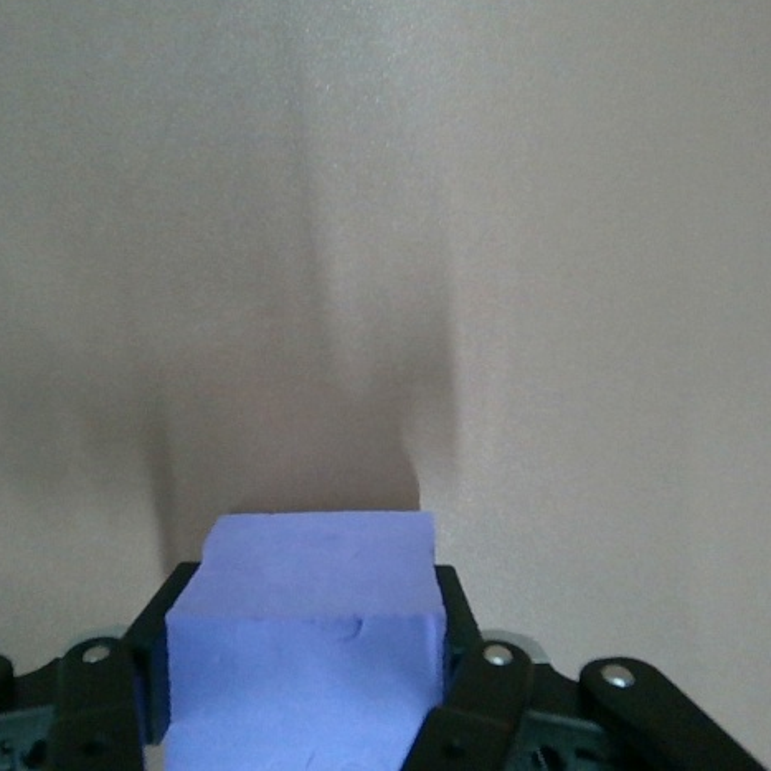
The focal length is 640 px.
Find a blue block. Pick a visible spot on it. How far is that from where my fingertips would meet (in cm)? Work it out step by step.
Where the fingertips would meet: pixel (315, 623), depth ≈ 16.4 cm
Blue block: pixel (307, 621), depth ≈ 12.6 cm
Forward = object depth - fingertip depth = 12.6 - 16.4 = -3.8 cm
Right of the fingertips ≈ 0.1 cm
Down from the fingertips ≈ -1.5 cm
Straight-line distance = sqrt(forward^2 + right^2 + down^2) = sqrt((-3.8)^2 + 0.1^2 + (-1.5)^2) = 4.1 cm
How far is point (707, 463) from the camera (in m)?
0.192
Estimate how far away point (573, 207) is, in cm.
17.8
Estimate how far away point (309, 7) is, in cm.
16.4
